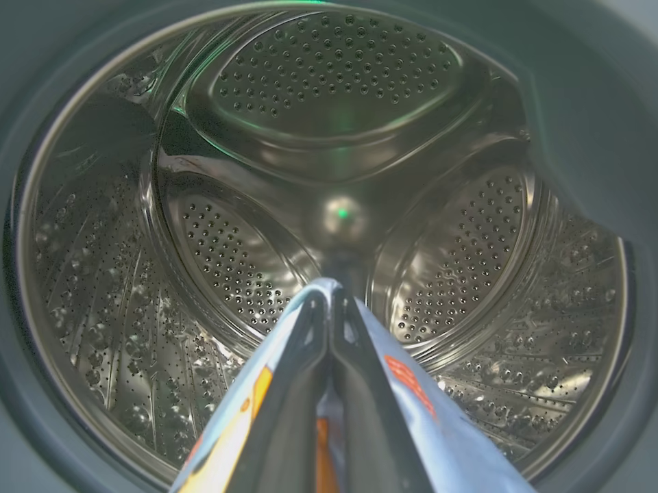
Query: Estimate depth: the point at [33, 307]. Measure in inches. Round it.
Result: Around 8 inches.
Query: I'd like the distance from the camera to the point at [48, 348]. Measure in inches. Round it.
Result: Estimated at 8 inches.
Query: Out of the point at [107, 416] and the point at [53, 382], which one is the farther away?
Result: Probably the point at [107, 416].
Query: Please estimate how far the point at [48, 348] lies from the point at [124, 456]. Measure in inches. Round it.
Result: Looks like 4 inches.
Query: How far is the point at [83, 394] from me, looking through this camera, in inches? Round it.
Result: Its depth is about 9 inches.
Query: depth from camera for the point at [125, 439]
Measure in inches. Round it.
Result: Somewhere near 9 inches.
